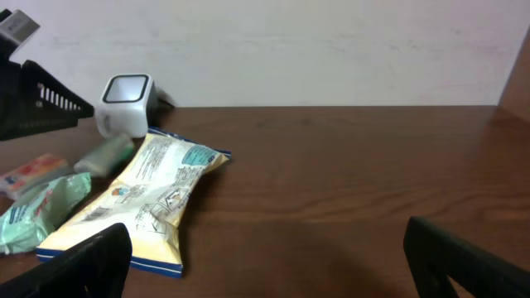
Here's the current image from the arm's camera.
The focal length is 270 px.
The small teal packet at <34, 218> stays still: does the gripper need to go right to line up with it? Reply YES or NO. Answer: NO.
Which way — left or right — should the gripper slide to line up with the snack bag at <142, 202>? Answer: Left.
